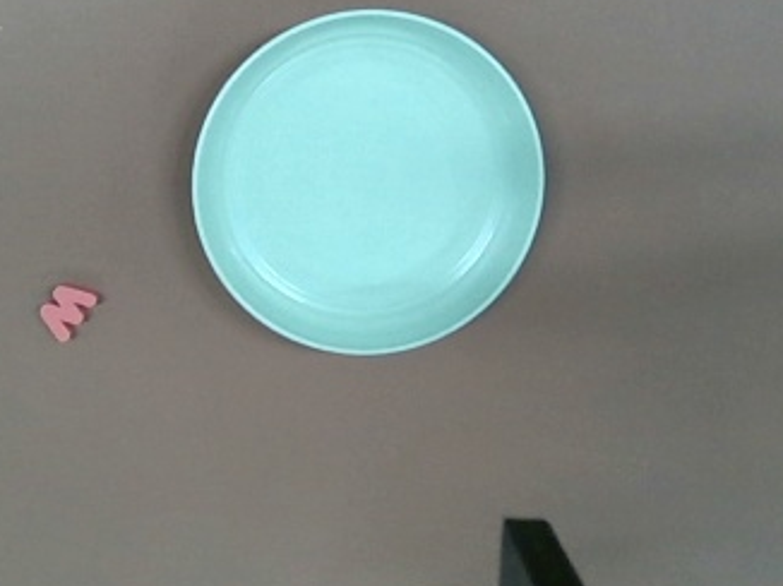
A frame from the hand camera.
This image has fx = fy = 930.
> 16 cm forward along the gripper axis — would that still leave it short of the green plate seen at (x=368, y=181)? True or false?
true
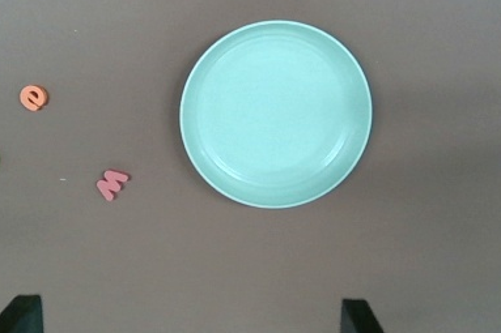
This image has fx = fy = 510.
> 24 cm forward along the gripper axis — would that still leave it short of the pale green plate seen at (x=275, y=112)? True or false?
true
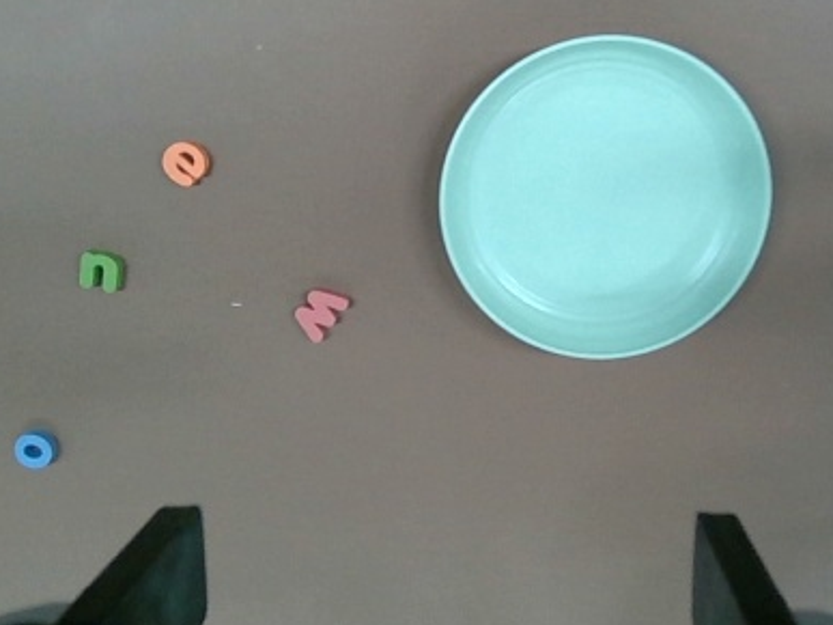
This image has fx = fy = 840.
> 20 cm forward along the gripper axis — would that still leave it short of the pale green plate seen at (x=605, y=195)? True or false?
true
